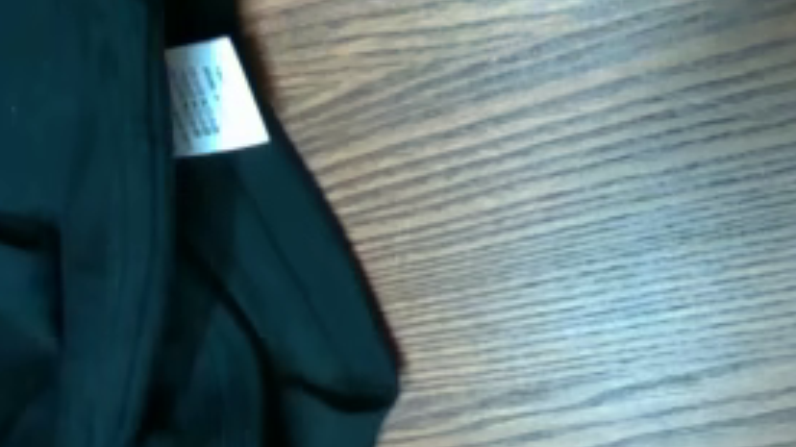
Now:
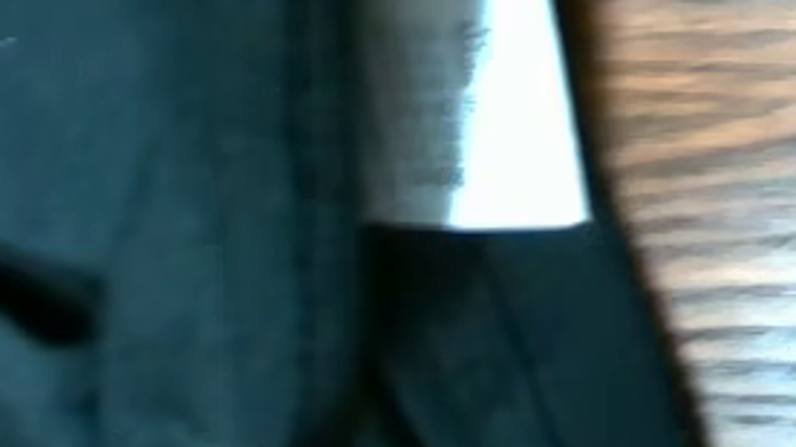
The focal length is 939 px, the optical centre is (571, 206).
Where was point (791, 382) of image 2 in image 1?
[383, 198]
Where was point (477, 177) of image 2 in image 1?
[223, 133]
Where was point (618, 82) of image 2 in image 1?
[276, 83]
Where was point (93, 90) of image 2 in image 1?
[25, 123]
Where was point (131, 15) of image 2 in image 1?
[45, 84]
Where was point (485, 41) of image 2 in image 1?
[216, 74]
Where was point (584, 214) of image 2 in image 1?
[273, 142]
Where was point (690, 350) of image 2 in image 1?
[331, 195]
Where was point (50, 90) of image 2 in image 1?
out of view
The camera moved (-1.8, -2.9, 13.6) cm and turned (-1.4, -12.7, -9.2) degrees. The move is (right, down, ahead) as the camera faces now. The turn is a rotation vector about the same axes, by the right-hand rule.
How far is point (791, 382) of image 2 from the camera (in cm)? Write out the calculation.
Same point in image 1: (383, 198)
Lens distortion: small
With the camera's turn undone = (383, 198) rotated by (1.4, 12.7, 9.2) degrees = (598, 163)
Parallax in y = 163 - 382 = -219 px
Pixels from centre = 163 - 206 = -43 px
Depth = (focal length * move down - pixels from centre * move ahead) / parallax = (939 * (-2.9) - (-43) * 13.6) / (-219) = (-2723.1 - (-584.8)) / (-219) = -2138.3 / (-219) = 9.8 cm
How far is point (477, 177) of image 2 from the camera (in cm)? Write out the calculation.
Same point in image 1: (223, 133)
Lens distortion: small
With the camera's turn undone = (223, 133) rotated by (1.4, 12.7, 9.2) degrees = (460, 78)
Parallax in y = 78 - 177 = -99 px
Pixels from centre = 78 - 206 = -128 px
Depth = (focal length * move down - pixels from centre * move ahead) / parallax = (939 * (-2.9) - (-128) * 13.6) / (-99) = (-2723.1 - (-1740.8)) / (-99) = -982.3 / (-99) = 9.9 cm
